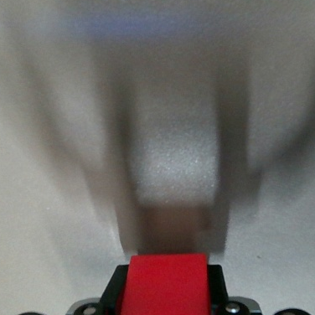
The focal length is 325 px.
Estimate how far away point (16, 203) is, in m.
0.156
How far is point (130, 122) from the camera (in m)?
0.130
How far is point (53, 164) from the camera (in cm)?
14.3
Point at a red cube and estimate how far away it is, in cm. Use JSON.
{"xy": [167, 298], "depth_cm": 13.1}
